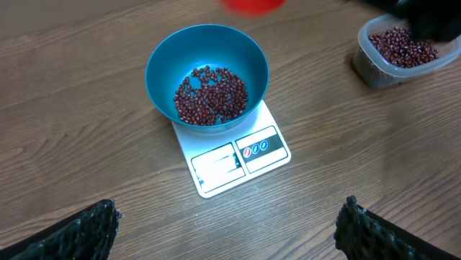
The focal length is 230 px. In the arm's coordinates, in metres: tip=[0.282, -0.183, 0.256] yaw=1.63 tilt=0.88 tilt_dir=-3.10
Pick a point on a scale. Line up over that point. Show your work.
Scale: at (209, 170)
Where the gripper would land: (226, 229)
Offset right in the picture ≈ -0.027 m
Offset up in the picture ≈ 0.081 m
Picture right, in the arm's axes = (cos(yaw), sin(yaw)) = (cos(1.63), sin(1.63)) = (-0.059, 0.998)
Picture up, in the arm's axes = (-sin(yaw), cos(yaw)) = (-0.998, -0.059)
Move = offset right · picture right + offset up · picture up = -0.027 · (-0.059, 0.998) + 0.081 · (-0.998, -0.059) = (-0.079, -0.032) m
New position = tip + move = (0.282, -0.183) + (-0.079, -0.032) = (0.203, -0.215) m
Distance to move = √((-0.079)² + (-0.032)²) = 0.085 m
Already lined up (within 0.02 m)? 0.085 ≥ 0.02, so no
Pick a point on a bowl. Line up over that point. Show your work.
Bowl: at (162, 68)
Where the gripper would land: (226, 229)
Offset right in the picture ≈ -0.098 m
Offset up in the picture ≈ 0.214 m
Picture right, in the arm's axes = (cos(yaw), sin(yaw)) = (cos(1.63), sin(1.63)) = (-0.059, 0.998)
Picture up, in the arm's axes = (-sin(yaw), cos(yaw)) = (-0.998, -0.059)
Move = offset right · picture right + offset up · picture up = -0.098 · (-0.059, 0.998) + 0.214 · (-0.998, -0.059) = (-0.208, -0.110) m
New position = tip + move = (0.282, -0.183) + (-0.208, -0.110) = (0.074, -0.293) m
Distance to move = √((-0.208)² + (-0.110)²) = 0.235 m
Already lined up (within 0.02 m)? 0.235 ≥ 0.02, so no
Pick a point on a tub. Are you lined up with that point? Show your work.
Tub: at (371, 72)
Where the gripper would land: (226, 229)
Offset right in the picture ≈ 0.244 m
Offset up in the picture ≈ 0.247 m
Picture right, in the arm's axes = (cos(yaw), sin(yaw)) = (cos(1.63), sin(1.63)) = (-0.059, 0.998)
Picture up, in the arm's axes = (-sin(yaw), cos(yaw)) = (-0.998, -0.059)
Move = offset right · picture right + offset up · picture up = 0.244 · (-0.059, 0.998) + 0.247 · (-0.998, -0.059) = (-0.261, 0.229) m
New position = tip + move = (0.282, -0.183) + (-0.261, 0.229) = (0.021, 0.046) m
Distance to move = √((-0.261)² + 0.229²) = 0.347 m
Lined up (within 0.02 m)? 0.347 ≥ 0.02, so no
